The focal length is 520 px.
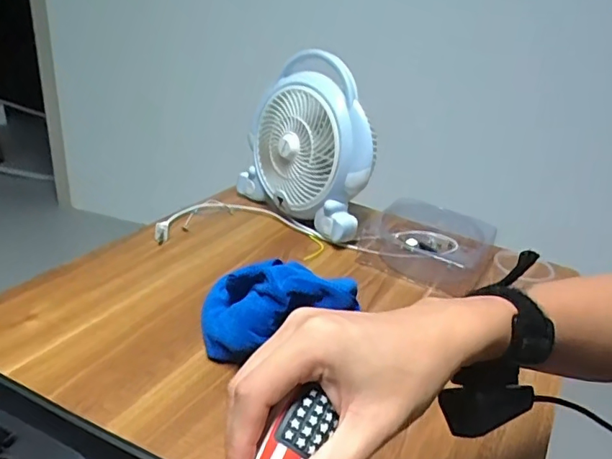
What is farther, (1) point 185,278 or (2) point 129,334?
(1) point 185,278

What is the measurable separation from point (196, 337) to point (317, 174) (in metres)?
0.338

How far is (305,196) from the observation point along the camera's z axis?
82.6 centimetres

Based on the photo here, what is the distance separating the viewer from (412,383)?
267 mm

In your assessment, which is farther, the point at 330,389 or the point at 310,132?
the point at 310,132

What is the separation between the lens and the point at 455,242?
2.694ft

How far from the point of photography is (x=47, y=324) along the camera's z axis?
1.899 ft

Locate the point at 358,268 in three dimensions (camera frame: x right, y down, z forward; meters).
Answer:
(0.075, 0.056, 0.745)

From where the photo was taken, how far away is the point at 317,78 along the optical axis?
80.1 cm

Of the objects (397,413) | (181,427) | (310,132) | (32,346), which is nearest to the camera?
(397,413)

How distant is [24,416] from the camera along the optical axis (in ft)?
1.366

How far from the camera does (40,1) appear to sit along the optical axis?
2407 mm

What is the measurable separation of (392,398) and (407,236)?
22.74 inches

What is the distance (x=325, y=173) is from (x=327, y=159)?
2.2 centimetres

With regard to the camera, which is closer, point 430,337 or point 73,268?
point 430,337

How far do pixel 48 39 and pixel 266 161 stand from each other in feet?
6.958

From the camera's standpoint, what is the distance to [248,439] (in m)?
0.248

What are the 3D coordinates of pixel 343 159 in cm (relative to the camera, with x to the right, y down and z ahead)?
(5.5, -10.5, 77.5)

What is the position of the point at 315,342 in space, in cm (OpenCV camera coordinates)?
(0.4, 5.6, 25.7)

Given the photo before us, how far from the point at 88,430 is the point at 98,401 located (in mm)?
102

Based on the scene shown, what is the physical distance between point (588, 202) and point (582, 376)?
20.39 inches

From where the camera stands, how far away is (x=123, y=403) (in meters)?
0.485

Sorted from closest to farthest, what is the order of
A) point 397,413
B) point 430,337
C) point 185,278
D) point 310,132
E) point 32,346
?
1. point 397,413
2. point 430,337
3. point 32,346
4. point 185,278
5. point 310,132
